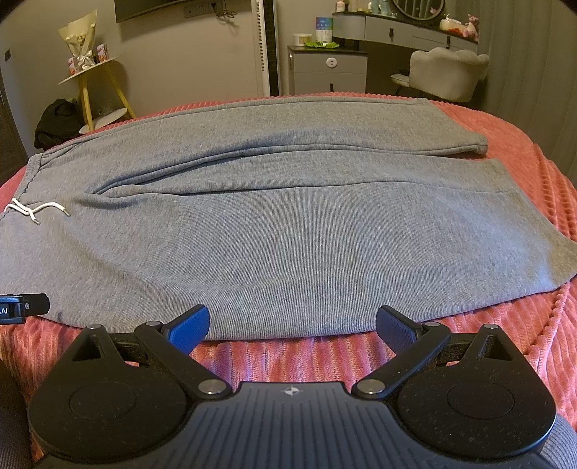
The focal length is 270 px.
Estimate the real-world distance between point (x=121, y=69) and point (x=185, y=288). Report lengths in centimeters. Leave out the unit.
207.3
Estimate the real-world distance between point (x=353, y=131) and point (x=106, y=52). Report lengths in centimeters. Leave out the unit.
173.0
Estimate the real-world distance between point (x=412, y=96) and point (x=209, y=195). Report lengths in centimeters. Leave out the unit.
148.4
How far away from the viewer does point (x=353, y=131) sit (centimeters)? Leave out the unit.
40.5
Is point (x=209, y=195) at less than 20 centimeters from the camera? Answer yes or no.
No
